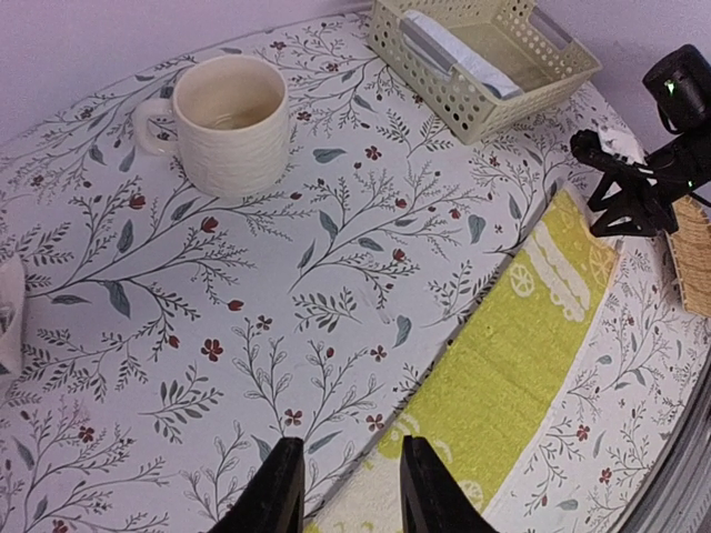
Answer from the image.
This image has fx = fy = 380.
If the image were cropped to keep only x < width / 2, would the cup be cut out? no
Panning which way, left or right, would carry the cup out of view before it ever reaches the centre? right
